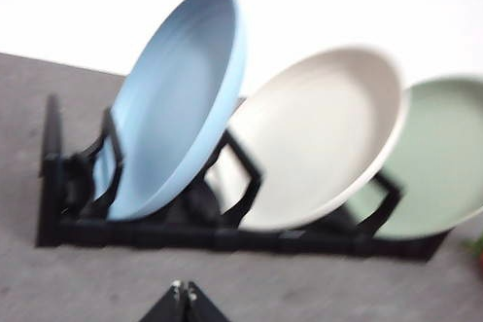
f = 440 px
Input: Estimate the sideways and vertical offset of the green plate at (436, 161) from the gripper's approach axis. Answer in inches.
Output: You'd move 10.4 in to the right and 1.8 in down.
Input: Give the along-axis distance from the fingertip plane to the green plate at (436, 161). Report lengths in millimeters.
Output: 338 mm ahead.
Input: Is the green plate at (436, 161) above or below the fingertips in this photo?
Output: The green plate at (436, 161) appears above the fingertips in the photo.
